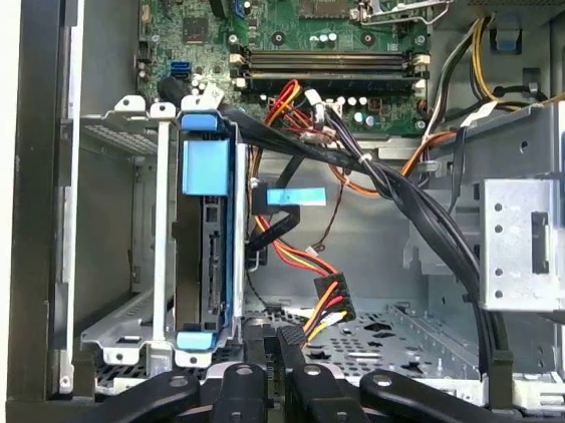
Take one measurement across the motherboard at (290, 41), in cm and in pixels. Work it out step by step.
Actual size ≈ 24.4 cm
Opposite edges: (139, 41), (428, 41)
Size in pixels = 428 - 139 = 289 px
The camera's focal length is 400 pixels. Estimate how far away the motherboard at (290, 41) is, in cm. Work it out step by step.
Depth = focal length * actual size / size in pixels = 400 * 24.4 / 289 = 33.8 cm
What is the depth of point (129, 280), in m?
0.335
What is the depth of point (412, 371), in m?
0.211
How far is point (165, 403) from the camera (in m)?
0.096
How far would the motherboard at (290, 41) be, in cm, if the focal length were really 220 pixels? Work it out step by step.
Depth = focal length * actual size / size in pixels = 220 * 24.4 / 289 = 18.6 cm
